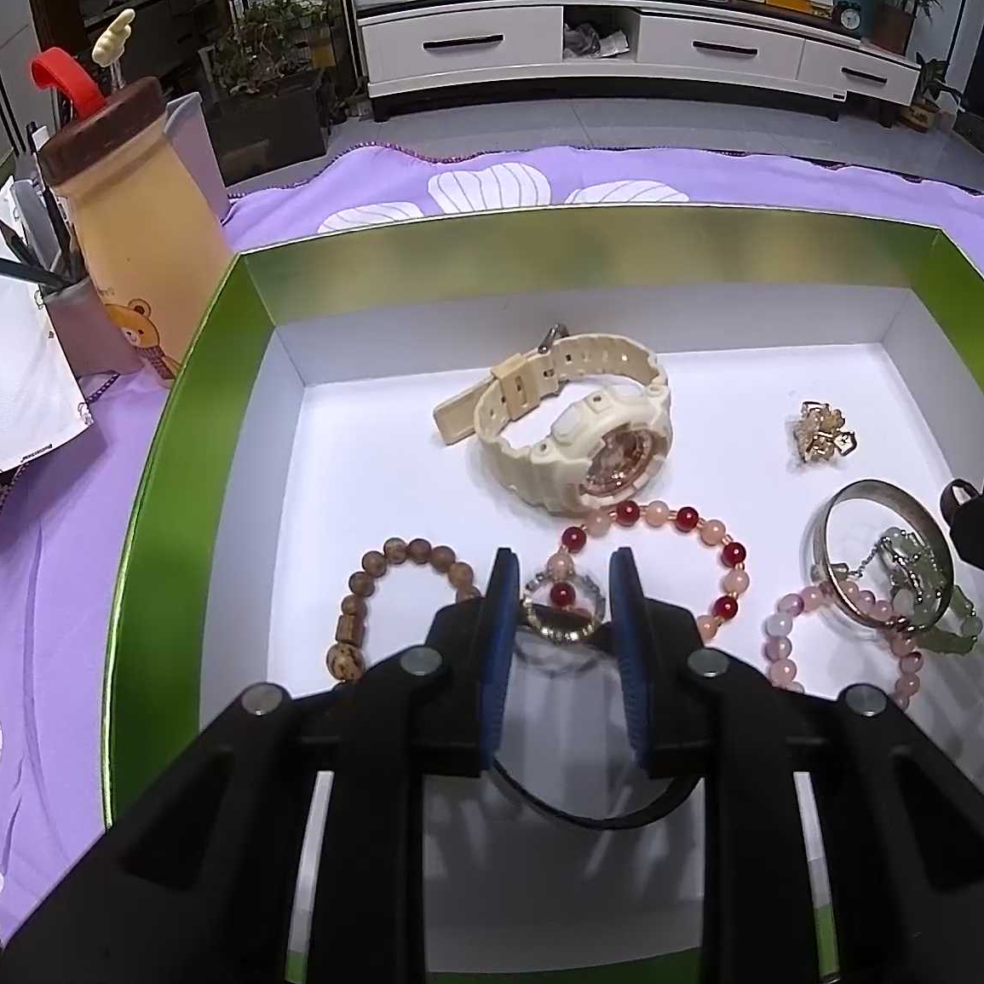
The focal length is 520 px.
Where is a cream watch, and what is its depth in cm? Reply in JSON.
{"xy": [610, 440], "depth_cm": 15.0}
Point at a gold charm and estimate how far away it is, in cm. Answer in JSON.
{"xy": [823, 437], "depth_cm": 17.6}
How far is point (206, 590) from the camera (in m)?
0.114
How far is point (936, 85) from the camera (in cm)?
152.5
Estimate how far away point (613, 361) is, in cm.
18.9
